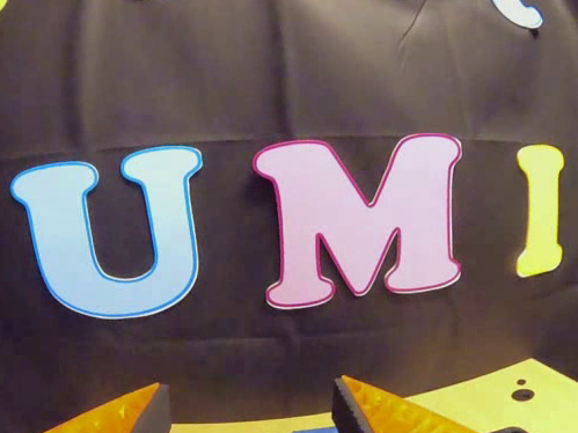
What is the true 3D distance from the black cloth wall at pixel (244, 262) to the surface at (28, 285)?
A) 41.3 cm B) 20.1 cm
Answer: A
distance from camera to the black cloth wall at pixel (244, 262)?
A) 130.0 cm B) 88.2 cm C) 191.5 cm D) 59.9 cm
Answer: D
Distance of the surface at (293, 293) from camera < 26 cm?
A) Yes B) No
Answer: B
